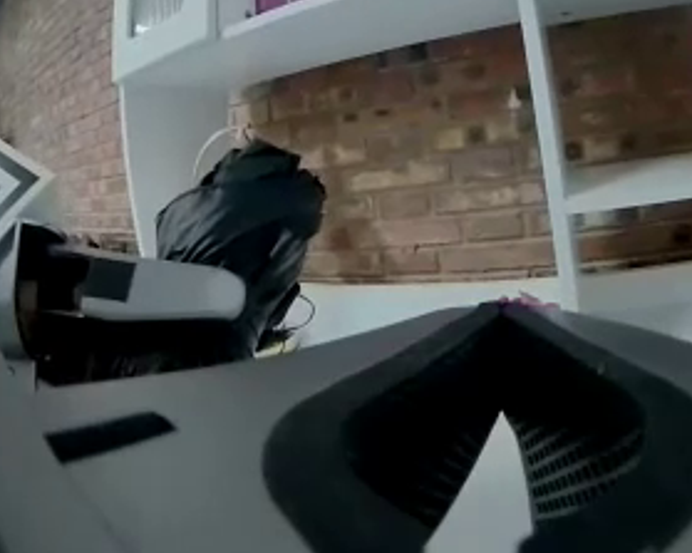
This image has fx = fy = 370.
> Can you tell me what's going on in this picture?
A tilted, wide-angle view shows white shelving against a brick wall, with a black plastic-like bundle on it and grey and black equipment in the foreground.
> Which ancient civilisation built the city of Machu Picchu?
Machu Picchu was built by the Inca.
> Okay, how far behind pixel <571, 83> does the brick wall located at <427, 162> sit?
approx. 207 mm
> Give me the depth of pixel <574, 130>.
approx. 519 mm
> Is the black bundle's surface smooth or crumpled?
Crumpled
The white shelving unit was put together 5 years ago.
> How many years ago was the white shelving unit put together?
The white shelving unit was put together 5 years ago.
